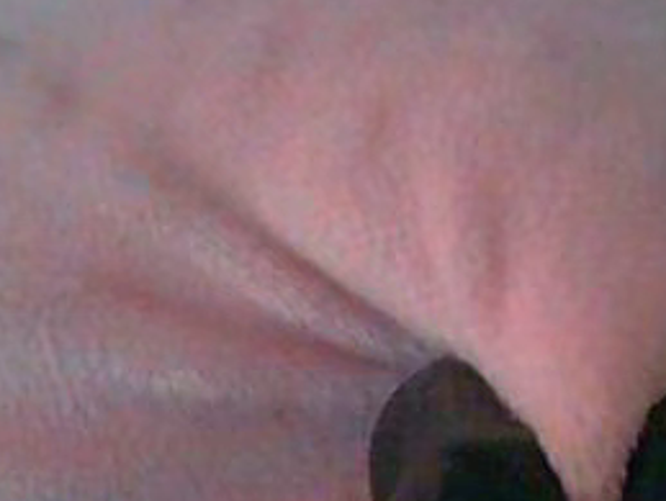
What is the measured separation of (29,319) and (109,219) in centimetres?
1.3

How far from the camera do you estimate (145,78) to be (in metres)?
0.12

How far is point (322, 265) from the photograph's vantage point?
101 mm

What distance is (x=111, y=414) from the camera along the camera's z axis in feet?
0.33

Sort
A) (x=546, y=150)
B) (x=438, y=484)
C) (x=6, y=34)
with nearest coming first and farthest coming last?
1. (x=438, y=484)
2. (x=546, y=150)
3. (x=6, y=34)

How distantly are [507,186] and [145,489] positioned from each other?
0.04 m

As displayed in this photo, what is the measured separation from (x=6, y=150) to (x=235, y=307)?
0.04m

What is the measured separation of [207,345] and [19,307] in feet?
0.06

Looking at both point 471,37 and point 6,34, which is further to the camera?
point 6,34

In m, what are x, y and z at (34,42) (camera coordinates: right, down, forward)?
(-0.036, -0.025, 0.135)

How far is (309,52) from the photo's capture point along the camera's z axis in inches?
4.41

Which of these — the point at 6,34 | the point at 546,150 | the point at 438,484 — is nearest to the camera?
the point at 438,484

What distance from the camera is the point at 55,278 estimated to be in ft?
0.36

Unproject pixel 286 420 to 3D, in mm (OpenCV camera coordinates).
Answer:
(-4, 16, 99)

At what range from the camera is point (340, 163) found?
10.1cm

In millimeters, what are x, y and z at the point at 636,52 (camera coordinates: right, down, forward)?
(31, -20, 103)

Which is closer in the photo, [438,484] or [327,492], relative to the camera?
[438,484]

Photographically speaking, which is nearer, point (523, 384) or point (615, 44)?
point (523, 384)

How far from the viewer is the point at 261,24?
12.1cm

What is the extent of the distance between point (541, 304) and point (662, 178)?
0.02 meters

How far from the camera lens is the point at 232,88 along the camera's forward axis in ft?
0.37

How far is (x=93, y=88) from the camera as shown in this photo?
0.12 metres

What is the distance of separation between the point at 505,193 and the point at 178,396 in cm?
3.7
